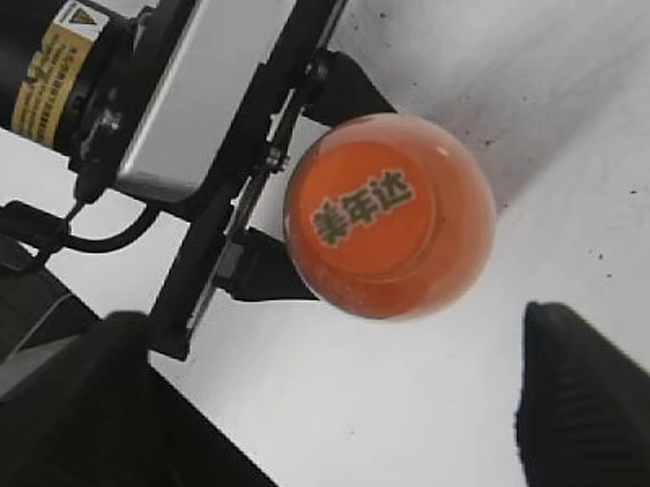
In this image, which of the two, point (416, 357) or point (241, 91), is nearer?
point (241, 91)

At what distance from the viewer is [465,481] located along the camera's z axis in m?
0.40

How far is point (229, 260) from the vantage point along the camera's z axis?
302 millimetres

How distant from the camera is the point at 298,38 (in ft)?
0.97

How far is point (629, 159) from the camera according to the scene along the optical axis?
1.271 ft

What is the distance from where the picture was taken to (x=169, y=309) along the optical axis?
0.984 ft

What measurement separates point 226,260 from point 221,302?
0.12 m

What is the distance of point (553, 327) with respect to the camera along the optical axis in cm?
10.9

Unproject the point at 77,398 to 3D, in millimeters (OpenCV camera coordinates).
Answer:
(-28, 18, 93)

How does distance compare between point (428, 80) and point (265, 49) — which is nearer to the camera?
point (265, 49)

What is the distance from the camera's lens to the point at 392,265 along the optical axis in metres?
0.17

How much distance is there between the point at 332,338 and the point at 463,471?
0.09 metres

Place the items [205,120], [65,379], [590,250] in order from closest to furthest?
[65,379], [205,120], [590,250]

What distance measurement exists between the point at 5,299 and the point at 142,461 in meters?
1.19

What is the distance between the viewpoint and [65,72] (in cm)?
27.0

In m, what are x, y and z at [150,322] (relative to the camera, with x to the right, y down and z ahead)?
(-0.065, 0.029, 0.303)

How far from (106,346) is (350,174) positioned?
0.246 ft

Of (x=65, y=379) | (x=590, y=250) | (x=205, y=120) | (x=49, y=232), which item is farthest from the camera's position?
(x=590, y=250)

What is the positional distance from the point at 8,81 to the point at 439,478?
0.888ft

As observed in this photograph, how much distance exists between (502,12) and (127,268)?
23.5cm

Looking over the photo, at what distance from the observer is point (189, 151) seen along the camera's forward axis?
0.22 metres

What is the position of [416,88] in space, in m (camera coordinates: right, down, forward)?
(0.047, -0.079, 0.403)
